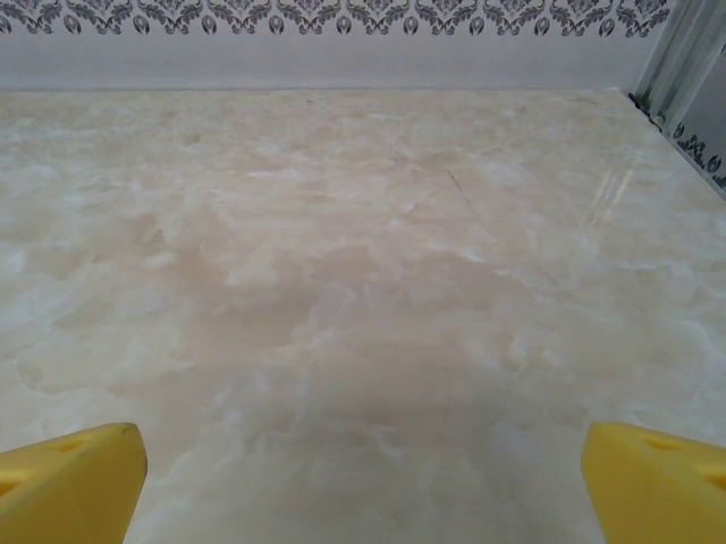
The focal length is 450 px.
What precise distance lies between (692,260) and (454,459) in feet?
0.631

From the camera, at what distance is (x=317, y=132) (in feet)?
1.140

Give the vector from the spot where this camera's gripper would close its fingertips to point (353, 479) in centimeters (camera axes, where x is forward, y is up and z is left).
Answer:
(7.8, -4.3, 0.4)

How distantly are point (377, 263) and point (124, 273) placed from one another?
0.139m

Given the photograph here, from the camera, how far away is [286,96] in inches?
15.25

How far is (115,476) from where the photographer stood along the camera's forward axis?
8.4 cm

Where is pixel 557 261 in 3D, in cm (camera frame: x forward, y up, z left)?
(25.4, 0.9, -11.1)

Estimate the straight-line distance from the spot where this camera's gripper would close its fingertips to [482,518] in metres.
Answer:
0.097

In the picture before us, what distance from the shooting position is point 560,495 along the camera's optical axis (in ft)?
0.549

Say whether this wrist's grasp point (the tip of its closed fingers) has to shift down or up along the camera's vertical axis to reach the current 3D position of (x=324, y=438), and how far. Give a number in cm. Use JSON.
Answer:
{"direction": "down", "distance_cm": 3.1}

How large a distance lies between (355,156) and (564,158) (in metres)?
0.154

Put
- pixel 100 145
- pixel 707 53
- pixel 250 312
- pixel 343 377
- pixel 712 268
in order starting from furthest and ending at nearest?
pixel 707 53, pixel 100 145, pixel 712 268, pixel 250 312, pixel 343 377

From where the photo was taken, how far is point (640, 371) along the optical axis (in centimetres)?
20.5

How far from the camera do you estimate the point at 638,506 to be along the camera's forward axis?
0.077 metres

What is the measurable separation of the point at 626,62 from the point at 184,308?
455mm

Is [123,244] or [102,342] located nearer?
[102,342]

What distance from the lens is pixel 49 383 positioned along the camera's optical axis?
19.7 cm

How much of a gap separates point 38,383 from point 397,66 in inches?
14.94

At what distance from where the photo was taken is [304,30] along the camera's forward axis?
0.398 m

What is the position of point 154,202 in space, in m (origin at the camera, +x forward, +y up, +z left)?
(0.286, 0.048, 0.134)

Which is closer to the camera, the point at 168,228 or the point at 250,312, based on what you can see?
the point at 250,312

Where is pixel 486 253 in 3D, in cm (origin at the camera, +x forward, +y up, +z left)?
(25.7, 1.4, -7.1)

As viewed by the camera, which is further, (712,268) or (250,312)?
(712,268)

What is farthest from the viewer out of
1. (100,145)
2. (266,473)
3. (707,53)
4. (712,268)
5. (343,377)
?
(707,53)

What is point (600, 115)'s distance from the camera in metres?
0.375

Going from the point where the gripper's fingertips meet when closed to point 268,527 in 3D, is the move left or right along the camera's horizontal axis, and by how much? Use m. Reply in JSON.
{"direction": "left", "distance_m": 0.035}

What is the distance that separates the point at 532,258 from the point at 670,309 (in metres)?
0.074
